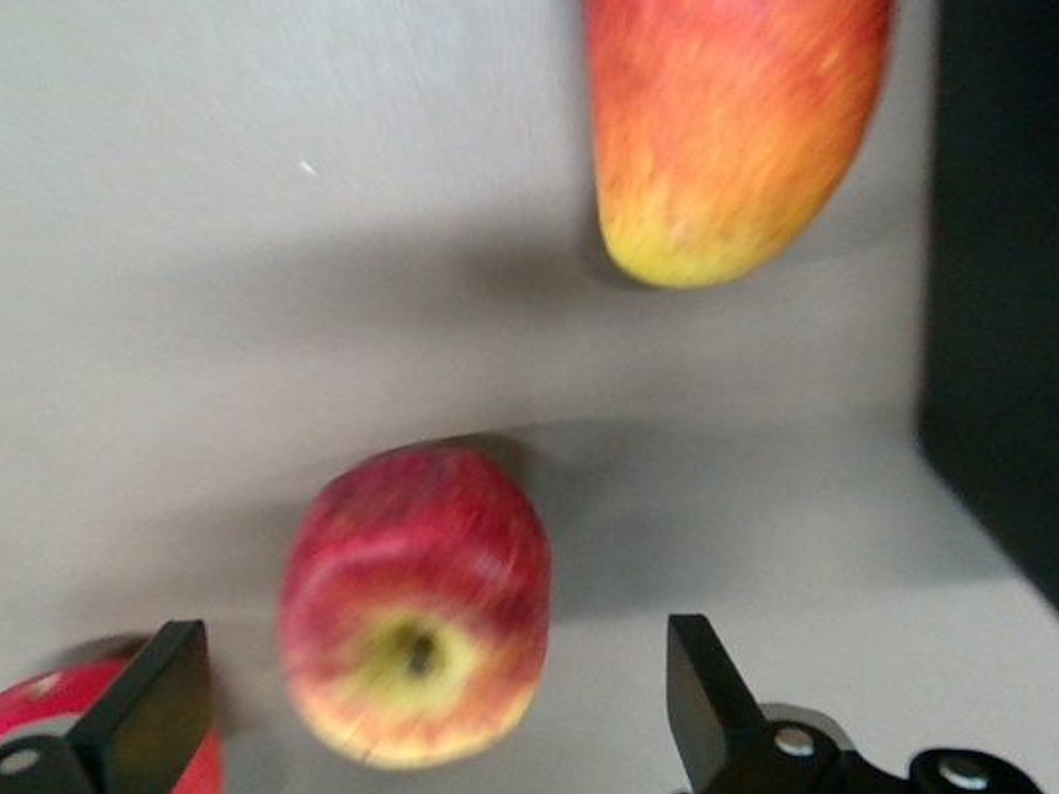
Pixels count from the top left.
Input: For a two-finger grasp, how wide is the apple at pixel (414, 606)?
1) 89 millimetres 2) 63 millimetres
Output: 2
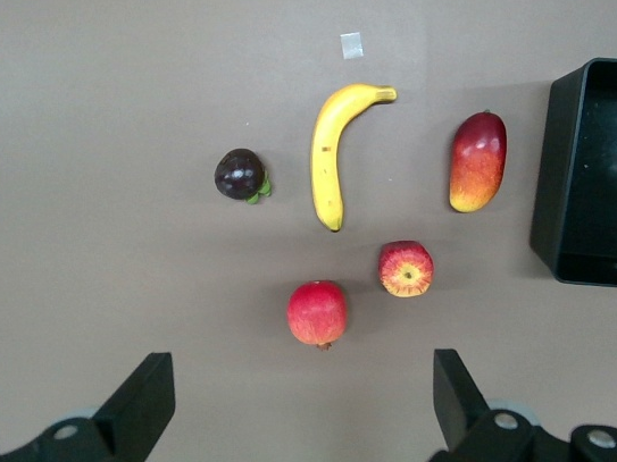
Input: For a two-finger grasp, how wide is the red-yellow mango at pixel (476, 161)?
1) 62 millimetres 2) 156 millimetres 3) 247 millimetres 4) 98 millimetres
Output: 1
